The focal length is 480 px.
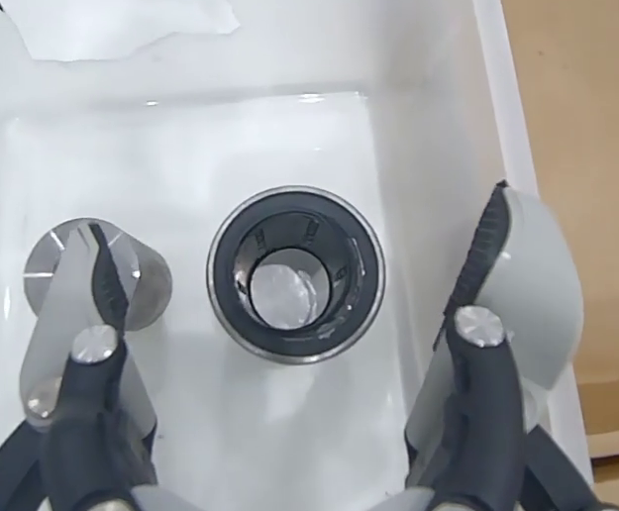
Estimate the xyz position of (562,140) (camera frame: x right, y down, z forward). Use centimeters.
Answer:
(12.0, -5.5, 22.0)

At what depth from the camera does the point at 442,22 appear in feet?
0.465

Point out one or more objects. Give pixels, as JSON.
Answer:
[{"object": "clear bin", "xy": [479, 35]}]

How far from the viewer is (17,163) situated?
209mm

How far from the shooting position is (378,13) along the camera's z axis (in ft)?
0.554

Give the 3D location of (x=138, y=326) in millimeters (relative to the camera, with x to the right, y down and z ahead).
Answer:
(-71, 29, 195)

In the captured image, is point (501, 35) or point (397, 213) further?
point (397, 213)

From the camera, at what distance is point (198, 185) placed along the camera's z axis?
8.33 inches

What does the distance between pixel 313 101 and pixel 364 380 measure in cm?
12.8

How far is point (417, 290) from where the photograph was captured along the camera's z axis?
198mm

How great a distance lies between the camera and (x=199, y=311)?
204mm

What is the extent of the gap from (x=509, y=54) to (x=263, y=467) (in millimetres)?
174

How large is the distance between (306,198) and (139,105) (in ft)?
0.393

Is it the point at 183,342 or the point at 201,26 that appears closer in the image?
the point at 201,26

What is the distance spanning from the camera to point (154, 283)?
182 millimetres

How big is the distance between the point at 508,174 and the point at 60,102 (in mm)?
193

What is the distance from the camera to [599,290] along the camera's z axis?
0.211 meters

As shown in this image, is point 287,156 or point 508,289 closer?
point 508,289
